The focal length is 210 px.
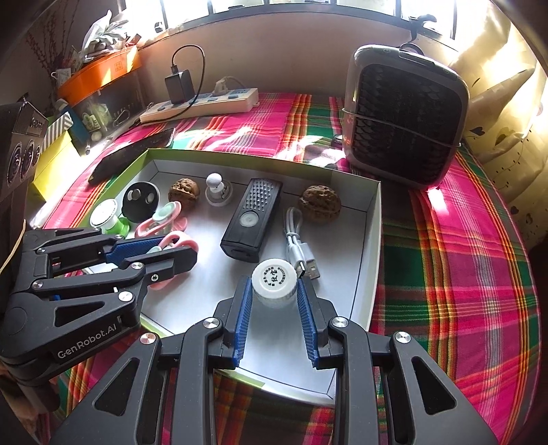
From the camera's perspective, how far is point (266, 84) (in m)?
0.40

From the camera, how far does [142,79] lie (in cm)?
40.6

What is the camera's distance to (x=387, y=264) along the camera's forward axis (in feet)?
0.46

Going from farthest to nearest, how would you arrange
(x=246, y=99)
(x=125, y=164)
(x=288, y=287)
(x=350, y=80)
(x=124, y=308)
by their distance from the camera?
(x=246, y=99) > (x=125, y=164) > (x=350, y=80) > (x=288, y=287) > (x=124, y=308)

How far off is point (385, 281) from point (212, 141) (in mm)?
253

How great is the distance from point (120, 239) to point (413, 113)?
243mm

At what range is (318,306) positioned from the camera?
91mm

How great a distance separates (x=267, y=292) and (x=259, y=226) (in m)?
0.04

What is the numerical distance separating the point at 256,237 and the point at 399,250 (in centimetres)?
11.2

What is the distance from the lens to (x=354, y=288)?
0.13m

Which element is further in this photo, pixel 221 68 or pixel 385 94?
pixel 221 68

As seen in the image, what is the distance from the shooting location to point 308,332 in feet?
0.27

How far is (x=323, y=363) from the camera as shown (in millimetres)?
66

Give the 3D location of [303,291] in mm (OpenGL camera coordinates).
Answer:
(16, -32, -106)

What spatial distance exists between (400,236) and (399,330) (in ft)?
0.26

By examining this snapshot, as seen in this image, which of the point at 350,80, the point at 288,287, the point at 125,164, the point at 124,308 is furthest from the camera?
the point at 125,164

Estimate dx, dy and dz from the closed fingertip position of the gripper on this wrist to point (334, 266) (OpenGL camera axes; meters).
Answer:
(0.042, 0.011, -0.011)

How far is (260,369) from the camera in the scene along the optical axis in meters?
0.10

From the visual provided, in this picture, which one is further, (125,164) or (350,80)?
(125,164)

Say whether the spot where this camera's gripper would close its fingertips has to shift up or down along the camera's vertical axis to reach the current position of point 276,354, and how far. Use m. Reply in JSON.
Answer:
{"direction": "down", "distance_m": 0.038}

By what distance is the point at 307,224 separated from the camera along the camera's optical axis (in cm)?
16.2

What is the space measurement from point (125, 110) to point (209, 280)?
580mm

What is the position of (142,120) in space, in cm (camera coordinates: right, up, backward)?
(-28.1, 23.5, -34.7)

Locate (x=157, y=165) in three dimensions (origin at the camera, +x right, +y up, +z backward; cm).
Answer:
(-13.6, 7.6, -21.5)

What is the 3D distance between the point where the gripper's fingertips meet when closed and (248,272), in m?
0.02

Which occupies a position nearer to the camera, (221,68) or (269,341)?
(269,341)

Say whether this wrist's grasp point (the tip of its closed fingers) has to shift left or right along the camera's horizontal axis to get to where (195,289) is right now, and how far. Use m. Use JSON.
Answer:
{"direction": "left", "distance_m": 0.055}
